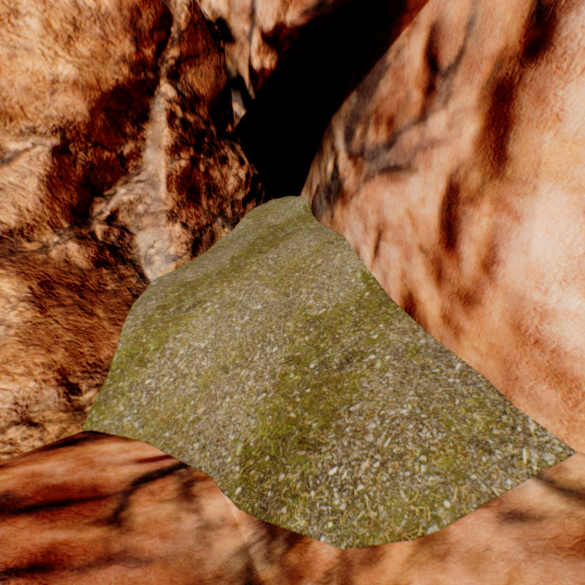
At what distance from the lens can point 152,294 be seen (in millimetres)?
6366

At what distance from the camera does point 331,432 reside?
3.14 m

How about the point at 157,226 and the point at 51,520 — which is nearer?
the point at 51,520

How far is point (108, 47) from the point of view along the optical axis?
488 centimetres

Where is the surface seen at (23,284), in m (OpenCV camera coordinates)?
(-4.11, -0.12, 4.54)

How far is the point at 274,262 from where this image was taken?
5.94 meters

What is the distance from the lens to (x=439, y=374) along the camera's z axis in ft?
10.6

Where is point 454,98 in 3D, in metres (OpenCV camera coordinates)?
(1.72, -2.06, 3.14)

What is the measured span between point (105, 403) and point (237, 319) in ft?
7.64

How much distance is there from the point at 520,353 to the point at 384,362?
1.41 m

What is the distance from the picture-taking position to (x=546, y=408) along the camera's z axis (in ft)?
8.23

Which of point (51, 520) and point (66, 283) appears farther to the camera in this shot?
point (66, 283)

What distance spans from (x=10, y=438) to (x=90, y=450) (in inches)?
37.0

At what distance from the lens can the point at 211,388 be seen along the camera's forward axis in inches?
169

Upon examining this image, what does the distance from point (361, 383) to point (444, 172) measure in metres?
2.62

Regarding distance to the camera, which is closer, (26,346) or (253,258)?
(26,346)

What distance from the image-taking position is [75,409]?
4.32 m

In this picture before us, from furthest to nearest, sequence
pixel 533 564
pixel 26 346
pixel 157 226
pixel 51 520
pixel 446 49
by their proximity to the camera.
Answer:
pixel 157 226 > pixel 26 346 > pixel 446 49 > pixel 51 520 > pixel 533 564

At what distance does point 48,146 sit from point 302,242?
15.8ft

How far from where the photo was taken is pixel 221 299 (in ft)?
17.8

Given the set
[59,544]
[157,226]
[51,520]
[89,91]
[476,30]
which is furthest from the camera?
[157,226]

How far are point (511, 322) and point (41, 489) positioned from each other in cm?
486

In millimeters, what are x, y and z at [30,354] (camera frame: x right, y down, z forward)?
(-3598, 851, 4070)
